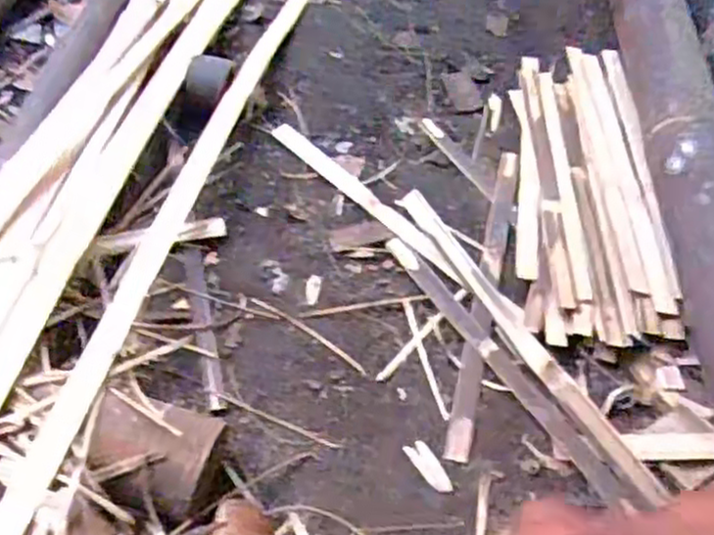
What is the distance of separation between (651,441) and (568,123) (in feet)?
1.370

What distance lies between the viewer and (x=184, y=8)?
1043mm

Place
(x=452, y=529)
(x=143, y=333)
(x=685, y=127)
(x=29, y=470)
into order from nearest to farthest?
(x=29, y=470) < (x=452, y=529) < (x=143, y=333) < (x=685, y=127)

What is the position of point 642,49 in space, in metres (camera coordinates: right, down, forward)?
(0.360, -0.277, 0.957)

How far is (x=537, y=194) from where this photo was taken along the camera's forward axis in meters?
0.871

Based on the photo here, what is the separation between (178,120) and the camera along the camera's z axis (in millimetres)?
873

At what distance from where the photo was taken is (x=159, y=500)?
584 millimetres

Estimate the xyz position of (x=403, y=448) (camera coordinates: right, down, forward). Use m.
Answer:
(0.041, 0.162, 0.689)

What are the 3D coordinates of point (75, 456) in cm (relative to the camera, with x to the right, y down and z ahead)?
(-21.2, 14.2, 57.1)

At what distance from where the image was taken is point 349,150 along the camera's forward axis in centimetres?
92.6

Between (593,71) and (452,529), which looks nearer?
(452,529)

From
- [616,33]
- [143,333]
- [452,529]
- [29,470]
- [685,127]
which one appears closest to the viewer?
[29,470]

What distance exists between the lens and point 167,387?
690 mm

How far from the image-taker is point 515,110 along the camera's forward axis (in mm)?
974

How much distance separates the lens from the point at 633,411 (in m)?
0.723

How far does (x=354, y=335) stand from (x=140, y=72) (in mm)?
459

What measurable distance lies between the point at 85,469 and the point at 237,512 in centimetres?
12.1

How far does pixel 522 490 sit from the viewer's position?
673 millimetres

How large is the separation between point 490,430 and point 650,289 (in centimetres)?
23.7

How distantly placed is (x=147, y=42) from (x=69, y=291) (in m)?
0.439

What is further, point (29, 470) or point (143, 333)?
point (143, 333)

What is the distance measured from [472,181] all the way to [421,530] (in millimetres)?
415
